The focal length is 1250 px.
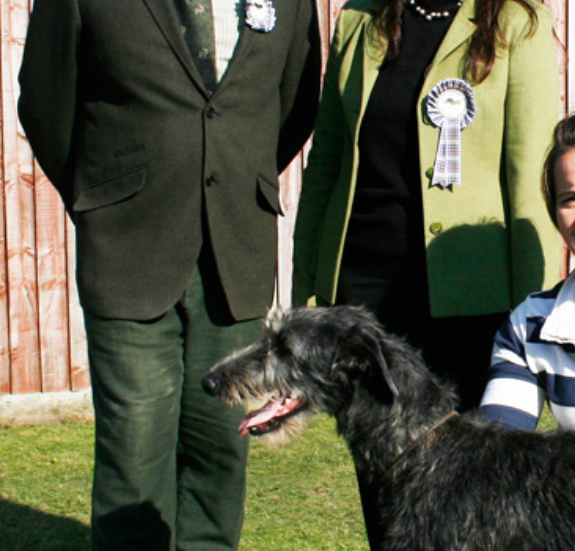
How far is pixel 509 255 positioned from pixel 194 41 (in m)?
1.17

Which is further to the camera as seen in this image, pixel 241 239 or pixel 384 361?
pixel 241 239

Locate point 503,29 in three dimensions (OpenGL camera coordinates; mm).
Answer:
(652, 745, -3770)

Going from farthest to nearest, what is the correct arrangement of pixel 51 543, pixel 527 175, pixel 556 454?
1. pixel 51 543
2. pixel 527 175
3. pixel 556 454

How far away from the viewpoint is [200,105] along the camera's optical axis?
3879 mm

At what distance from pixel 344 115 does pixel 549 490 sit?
1550mm

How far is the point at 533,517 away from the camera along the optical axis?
9.66ft

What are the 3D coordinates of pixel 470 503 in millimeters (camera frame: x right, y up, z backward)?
(446, -557, -3014)

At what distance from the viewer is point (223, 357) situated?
3.99 m

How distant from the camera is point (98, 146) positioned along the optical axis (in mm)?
3911

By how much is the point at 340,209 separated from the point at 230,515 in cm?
108

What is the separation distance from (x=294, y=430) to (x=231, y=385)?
20 cm

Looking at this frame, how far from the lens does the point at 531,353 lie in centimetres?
345

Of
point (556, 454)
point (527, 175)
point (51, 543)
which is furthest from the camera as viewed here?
point (51, 543)

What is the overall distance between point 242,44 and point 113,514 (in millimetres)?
1496

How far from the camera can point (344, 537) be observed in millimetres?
5544

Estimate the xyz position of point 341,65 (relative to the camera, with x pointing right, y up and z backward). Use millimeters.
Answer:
(176, 670, -4033)

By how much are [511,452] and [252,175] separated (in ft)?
4.62

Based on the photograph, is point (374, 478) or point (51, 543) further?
point (51, 543)

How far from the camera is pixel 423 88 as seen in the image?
3.81 metres

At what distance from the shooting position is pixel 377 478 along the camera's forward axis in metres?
3.24

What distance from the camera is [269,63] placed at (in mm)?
4061
